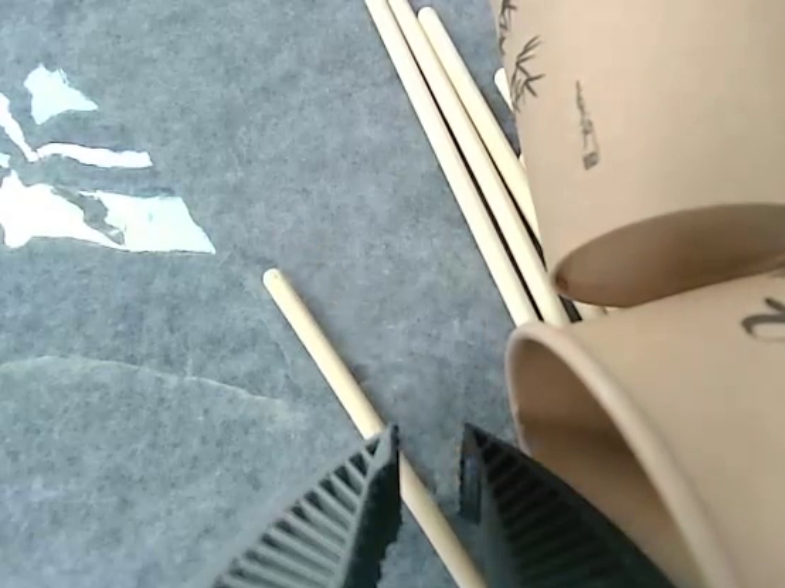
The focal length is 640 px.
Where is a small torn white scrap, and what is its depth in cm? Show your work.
Location: (89, 156)
Endpoints: (37, 149), (152, 163)
Size in the image = sqrt((152 - 37)^2 + (163 - 149)^2) = 116 px
Physical size: about 3.3 cm
Distance = focal length * physical size / size in the image = 640 * 3.3 / 116 = 18.2 cm
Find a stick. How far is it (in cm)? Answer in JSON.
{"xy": [316, 343], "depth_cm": 15.5}
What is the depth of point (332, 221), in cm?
16.6
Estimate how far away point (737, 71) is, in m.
0.10
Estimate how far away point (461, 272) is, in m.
0.16
